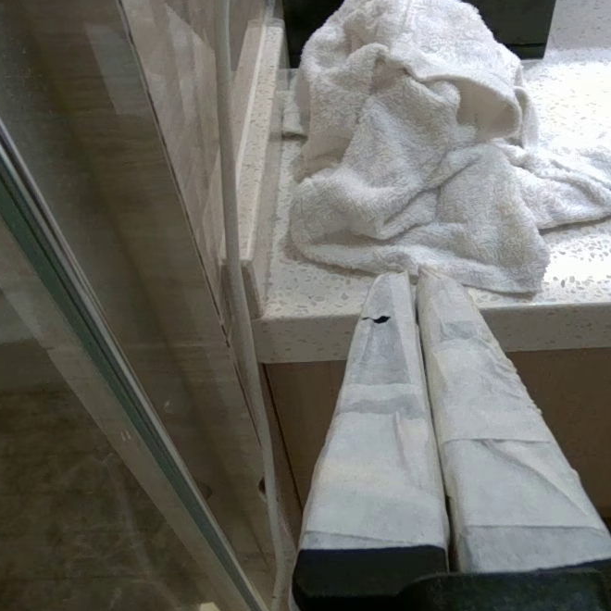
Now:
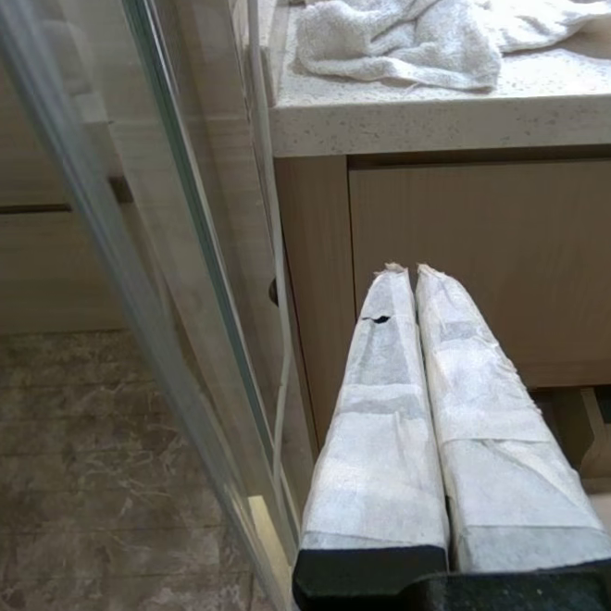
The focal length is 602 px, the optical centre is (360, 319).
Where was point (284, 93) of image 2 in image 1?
[274, 293]
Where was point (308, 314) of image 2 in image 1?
[307, 474]
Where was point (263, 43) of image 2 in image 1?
[245, 256]
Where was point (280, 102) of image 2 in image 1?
[267, 310]
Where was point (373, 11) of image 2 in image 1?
[386, 188]
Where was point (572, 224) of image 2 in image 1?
out of view
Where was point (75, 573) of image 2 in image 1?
out of view
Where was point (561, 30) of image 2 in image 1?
out of view
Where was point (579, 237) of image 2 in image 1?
out of view
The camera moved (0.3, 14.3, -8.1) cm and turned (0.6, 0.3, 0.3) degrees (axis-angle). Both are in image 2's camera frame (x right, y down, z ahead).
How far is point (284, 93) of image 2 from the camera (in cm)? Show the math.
Same point in image 1: (274, 293)
Lens distortion: small
With the camera's turn undone = (274, 293) rotated by (-0.6, -0.3, -0.3) degrees = (271, 300)
Parallax in y = 300 − 93 = 207 px
Pixels from centre = 300 − 319 = -19 px
Depth = (focal length × move down − pixels from centre × move ahead) ÷ parallax = (602 × 14.3 − (-19) × (-8.1)) ÷ 207 = (8608.6 − 153.9) ÷ 207 = 8454.7 ÷ 207 = 40.8 cm
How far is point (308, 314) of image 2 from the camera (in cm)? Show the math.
Same point in image 1: (307, 474)
Lens distortion: small
With the camera's turn undone = (307, 474) rotated by (-0.6, -0.3, -0.3) degrees = (305, 481)
Parallax in y = 481 − 314 = 167 px
Pixels from centre = 481 − 319 = 162 px
Depth = (focal length × move down − pixels from centre × move ahead) ÷ parallax = (602 × 14.3 − 162 × (-8.1)) ÷ 167 = (8608.6 − (-1312.2)) ÷ 167 = 9920.8 ÷ 167 = 59.4 cm
